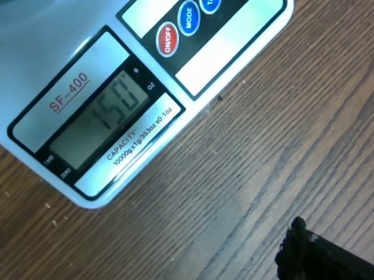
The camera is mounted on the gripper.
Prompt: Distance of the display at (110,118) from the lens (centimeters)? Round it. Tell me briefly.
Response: The display at (110,118) appears at a camera distance of 14 centimeters.

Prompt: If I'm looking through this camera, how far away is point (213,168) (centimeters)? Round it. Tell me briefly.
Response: Looking through the camera, point (213,168) is about 18 centimeters away.

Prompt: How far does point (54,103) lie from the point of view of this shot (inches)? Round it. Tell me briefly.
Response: Point (54,103) lies at roughly 5 inches from the camera.

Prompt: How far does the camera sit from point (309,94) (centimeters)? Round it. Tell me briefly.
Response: The camera is separated from point (309,94) by 19 centimeters.

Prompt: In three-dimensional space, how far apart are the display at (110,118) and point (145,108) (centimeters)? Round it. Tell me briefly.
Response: The real-world distance between the display at (110,118) and point (145,108) is approximately 2 centimeters.

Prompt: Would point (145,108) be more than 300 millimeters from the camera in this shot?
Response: no

